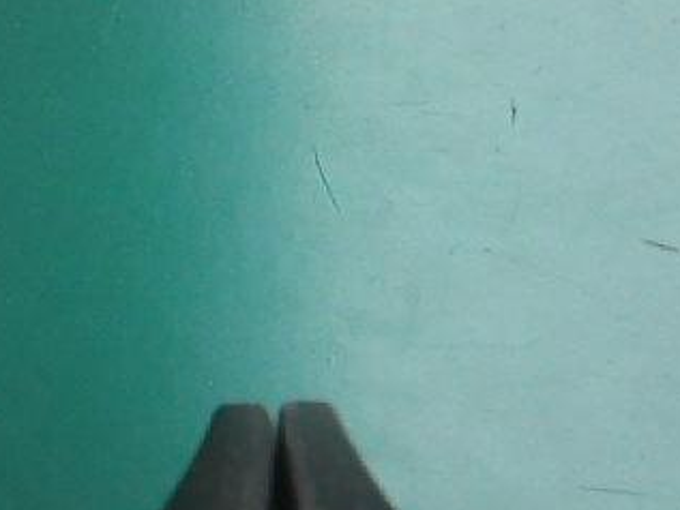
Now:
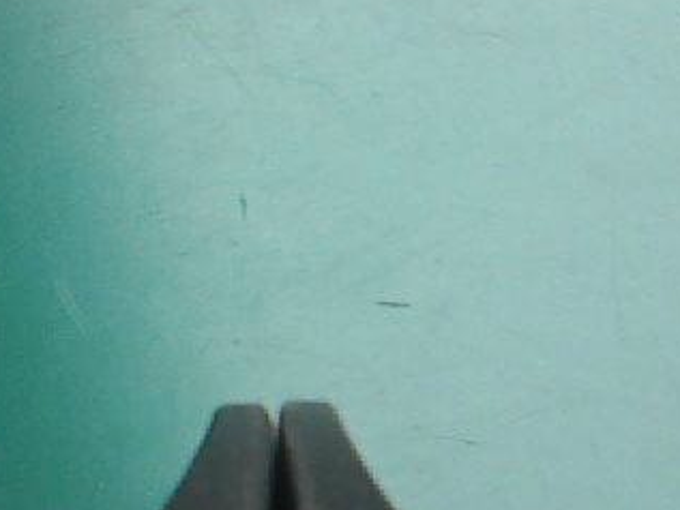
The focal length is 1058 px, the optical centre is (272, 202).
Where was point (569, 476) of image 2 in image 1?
out of view
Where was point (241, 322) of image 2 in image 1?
[495, 233]
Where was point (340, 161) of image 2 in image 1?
[623, 85]
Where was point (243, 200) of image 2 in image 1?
[513, 107]
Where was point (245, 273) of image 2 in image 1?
[506, 183]
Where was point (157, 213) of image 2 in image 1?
[421, 104]
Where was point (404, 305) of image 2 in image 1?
[672, 249]
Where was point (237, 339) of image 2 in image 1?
[488, 249]
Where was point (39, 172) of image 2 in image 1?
[305, 41]
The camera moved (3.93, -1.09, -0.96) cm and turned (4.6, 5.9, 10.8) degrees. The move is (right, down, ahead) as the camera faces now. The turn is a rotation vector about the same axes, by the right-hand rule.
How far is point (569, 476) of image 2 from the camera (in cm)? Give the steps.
Same point in image 1: out of view, so can't triangulate
Depth by eye ≈ 26.1 cm
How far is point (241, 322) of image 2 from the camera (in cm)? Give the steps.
Same point in image 1: (495, 233)
Lens distortion: small
With the camera's turn undone = (495, 233) rotated by (-4.6, -5.9, -10.8) degrees = (394, 285)
Disparity in x = 394 − 241 = 153 px
Pixels from centre = 394 − 272 = 122 px
Depth = (focal length × move right − pixels from centre × move ahead) ÷ disparity = (1058 × 3.93 − 122 × (-0.96)) ÷ 153 = (4157.94 − (-117.12)) ÷ 153 = 4275.06 ÷ 153 = 27.9 cm
